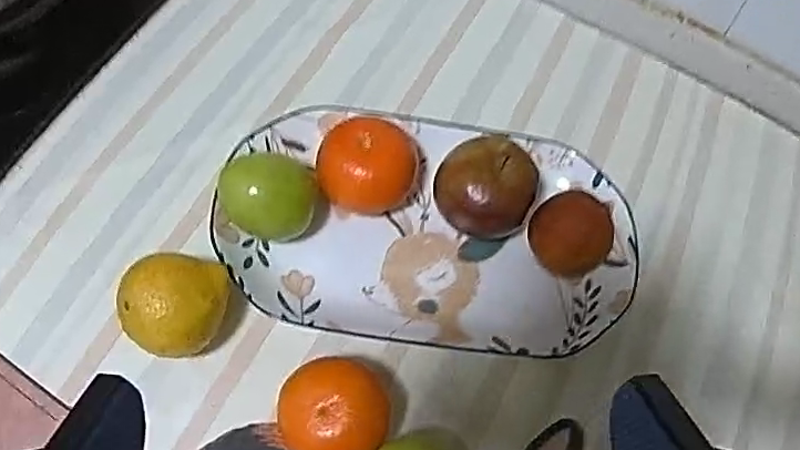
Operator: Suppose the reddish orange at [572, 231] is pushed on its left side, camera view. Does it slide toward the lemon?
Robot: no
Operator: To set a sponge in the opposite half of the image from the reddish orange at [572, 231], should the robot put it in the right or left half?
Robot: left
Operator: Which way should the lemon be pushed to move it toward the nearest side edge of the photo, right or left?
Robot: left
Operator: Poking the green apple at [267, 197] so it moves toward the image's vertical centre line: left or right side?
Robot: left
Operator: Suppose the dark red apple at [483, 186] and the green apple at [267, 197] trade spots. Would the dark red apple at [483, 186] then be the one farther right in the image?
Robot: no
